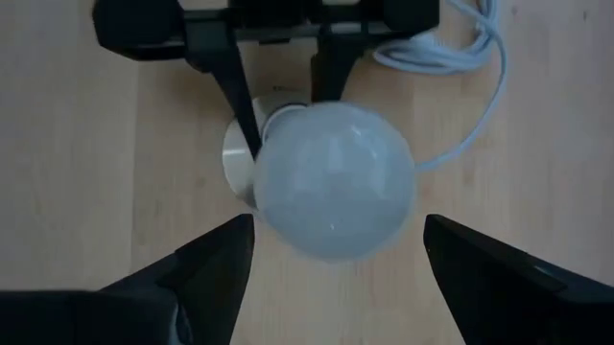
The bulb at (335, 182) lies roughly 1.6 cm from the fingertips.
